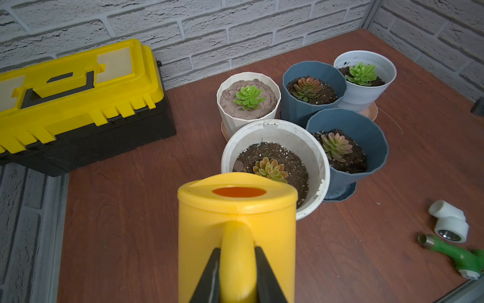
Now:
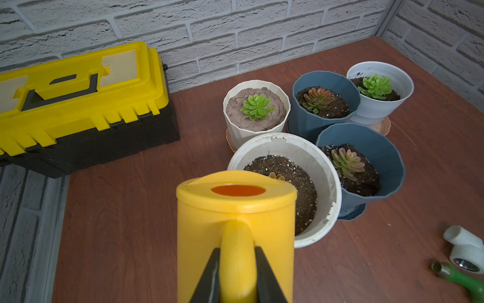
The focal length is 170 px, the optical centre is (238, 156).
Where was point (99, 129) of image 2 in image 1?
[97, 124]
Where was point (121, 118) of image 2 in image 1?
[118, 113]
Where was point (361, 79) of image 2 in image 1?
[347, 68]
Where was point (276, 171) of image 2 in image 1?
[269, 156]
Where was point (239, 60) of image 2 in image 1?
[231, 55]
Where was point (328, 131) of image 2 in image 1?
[317, 116]
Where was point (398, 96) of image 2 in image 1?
[383, 82]
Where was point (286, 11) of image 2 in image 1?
[274, 6]
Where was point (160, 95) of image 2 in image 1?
[156, 89]
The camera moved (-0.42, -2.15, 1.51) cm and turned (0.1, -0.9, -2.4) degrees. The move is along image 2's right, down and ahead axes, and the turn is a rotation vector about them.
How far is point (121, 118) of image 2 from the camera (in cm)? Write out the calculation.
Same point in image 1: (118, 113)
Lens distortion: small
Without the rotation = (118, 113) rotated by (-0.1, 0.9, 2.4) degrees = (124, 109)
Disparity in y = 109 - 118 = -9 px, too small to triangulate
Estimated depth ≈ 33.6 cm
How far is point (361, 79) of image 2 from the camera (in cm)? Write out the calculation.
Same point in image 1: (347, 68)
Lens distortion: small, but non-square pixels can throw off triangulation
Estimated depth ≈ 41.6 cm
